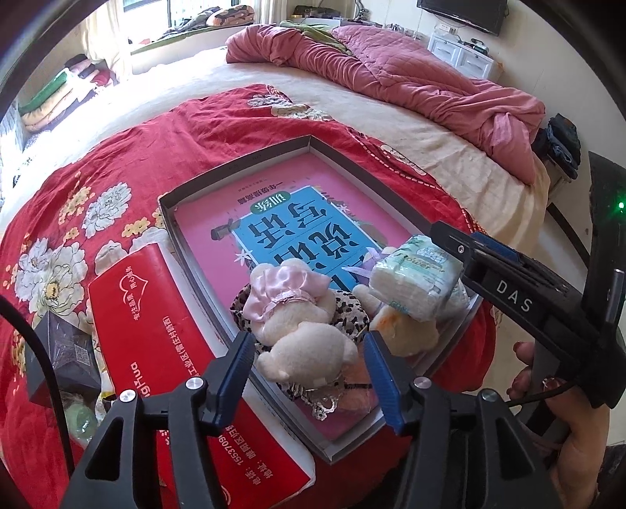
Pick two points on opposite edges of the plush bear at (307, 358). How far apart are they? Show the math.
True span ≈ 3.7 cm
Edges: (287, 334), (329, 383)
Span in the image = √((329 - 287)² + (383 - 334)²) = 65 px
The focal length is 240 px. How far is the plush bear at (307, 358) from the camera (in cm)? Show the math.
Distance = focal length × true span / span in the image = 240 × 3.7 / 65 = 13.7 cm
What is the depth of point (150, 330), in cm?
11.0
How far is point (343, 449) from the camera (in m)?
0.13
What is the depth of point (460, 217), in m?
0.28
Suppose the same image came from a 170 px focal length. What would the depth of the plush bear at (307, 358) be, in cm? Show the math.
Distance = focal length × true span / span in the image = 170 × 3.7 / 65 = 9.7 cm
